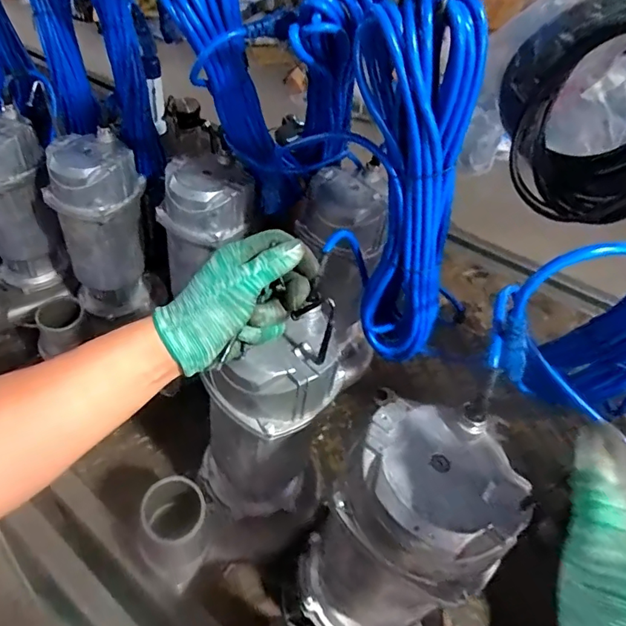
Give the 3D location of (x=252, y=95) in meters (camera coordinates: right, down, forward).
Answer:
(-0.074, -0.258, 0.531)

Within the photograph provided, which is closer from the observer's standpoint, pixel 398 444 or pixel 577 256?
pixel 577 256

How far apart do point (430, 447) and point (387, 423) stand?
0.035m

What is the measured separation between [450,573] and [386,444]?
100 millimetres

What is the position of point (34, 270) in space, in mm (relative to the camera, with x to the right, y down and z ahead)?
(-534, -83, 826)

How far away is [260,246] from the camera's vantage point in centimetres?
40.4

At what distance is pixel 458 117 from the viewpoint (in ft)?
1.253

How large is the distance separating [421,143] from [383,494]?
27.9 cm

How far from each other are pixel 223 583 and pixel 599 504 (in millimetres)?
510

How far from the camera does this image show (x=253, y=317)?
15.47 inches

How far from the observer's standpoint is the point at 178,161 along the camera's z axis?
2.013 feet

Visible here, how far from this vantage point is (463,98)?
0.371 meters

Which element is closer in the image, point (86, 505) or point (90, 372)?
point (90, 372)

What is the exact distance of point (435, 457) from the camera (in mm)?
400

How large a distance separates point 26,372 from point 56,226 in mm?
514

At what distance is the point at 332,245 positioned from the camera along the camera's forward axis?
455 millimetres

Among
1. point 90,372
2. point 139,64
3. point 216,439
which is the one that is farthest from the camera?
point 139,64

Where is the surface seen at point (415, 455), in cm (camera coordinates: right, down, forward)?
(7.3, 10.6, 39.7)

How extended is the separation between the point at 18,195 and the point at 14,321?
0.234m

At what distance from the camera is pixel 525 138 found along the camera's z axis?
38.4 cm

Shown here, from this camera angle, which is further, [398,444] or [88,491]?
[88,491]

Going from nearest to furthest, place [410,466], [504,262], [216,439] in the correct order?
[410,466]
[216,439]
[504,262]

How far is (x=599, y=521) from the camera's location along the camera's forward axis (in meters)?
0.277
